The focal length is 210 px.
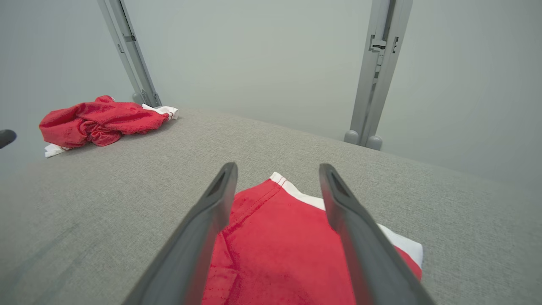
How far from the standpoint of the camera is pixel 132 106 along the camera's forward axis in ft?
1.36

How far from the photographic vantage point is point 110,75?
2.947 feet

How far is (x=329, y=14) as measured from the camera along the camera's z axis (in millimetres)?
511

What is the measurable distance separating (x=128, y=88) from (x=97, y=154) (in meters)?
0.77

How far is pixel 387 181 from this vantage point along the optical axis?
0.924 feet

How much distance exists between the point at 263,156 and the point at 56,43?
0.95 meters

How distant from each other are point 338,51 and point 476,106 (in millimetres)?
339

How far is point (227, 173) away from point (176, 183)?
0.755 feet

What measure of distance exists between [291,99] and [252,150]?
391 mm

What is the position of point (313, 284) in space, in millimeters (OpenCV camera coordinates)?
(36, 112, 174)

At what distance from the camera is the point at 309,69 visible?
607mm

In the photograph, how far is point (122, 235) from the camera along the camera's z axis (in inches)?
9.20

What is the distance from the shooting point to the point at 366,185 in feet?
0.90

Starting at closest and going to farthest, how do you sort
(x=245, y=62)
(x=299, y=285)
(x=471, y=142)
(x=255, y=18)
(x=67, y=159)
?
(x=299, y=285) < (x=67, y=159) < (x=471, y=142) < (x=255, y=18) < (x=245, y=62)

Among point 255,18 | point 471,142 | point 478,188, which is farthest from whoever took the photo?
point 255,18

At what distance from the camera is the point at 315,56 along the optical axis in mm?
580

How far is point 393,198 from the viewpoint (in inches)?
10.04

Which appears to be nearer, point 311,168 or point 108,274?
point 108,274

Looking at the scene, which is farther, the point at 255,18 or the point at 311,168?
the point at 255,18

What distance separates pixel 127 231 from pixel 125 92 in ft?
3.19

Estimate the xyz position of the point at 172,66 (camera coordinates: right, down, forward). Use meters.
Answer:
(-0.428, -0.372, 0.903)

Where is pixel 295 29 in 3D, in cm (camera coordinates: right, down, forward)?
(6.8, -33.6, 56.8)

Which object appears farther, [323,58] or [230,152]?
[323,58]
